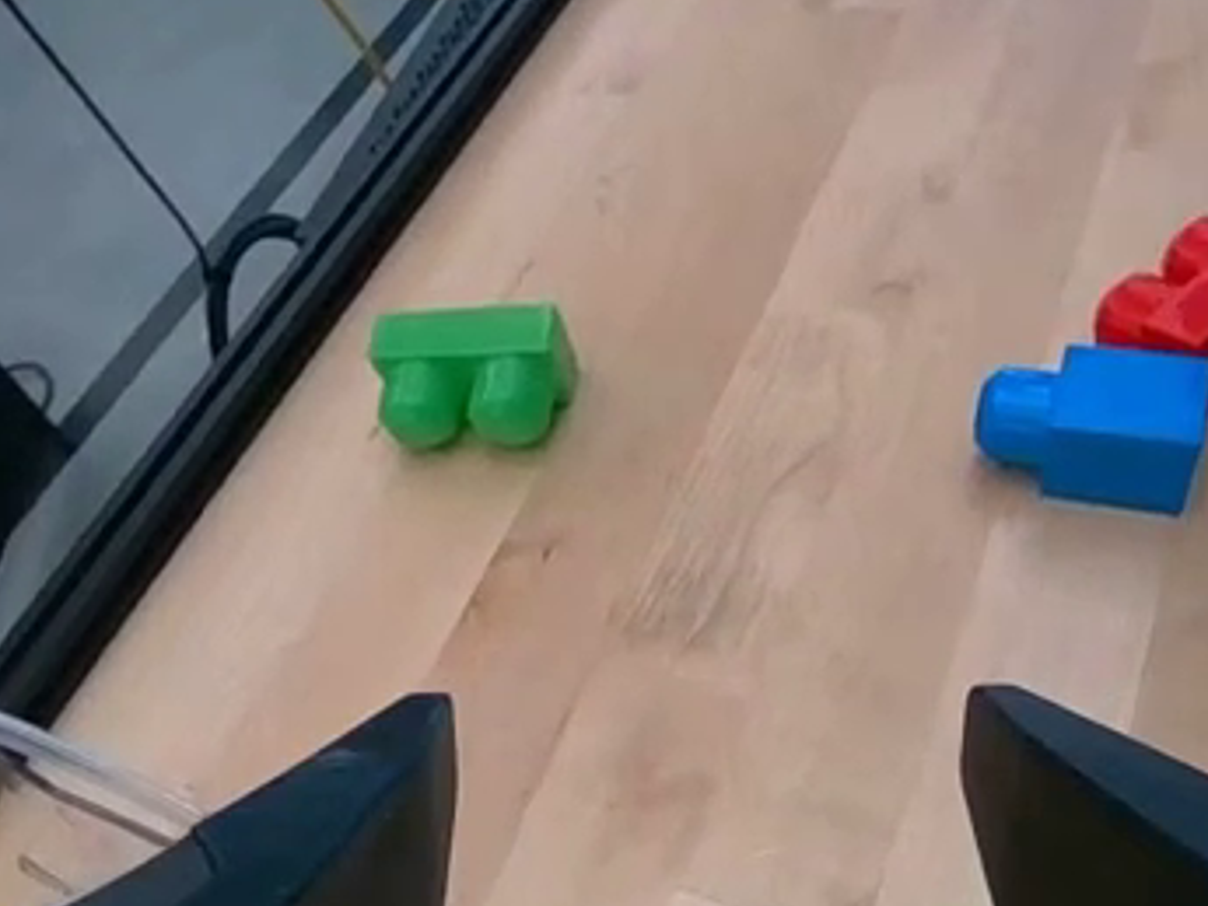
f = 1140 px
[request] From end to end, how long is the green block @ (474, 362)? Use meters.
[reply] Roughly 0.064 m.
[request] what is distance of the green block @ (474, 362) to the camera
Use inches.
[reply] Roughly 14.7 in.
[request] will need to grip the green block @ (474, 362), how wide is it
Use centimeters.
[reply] Roughly 4.1 cm.
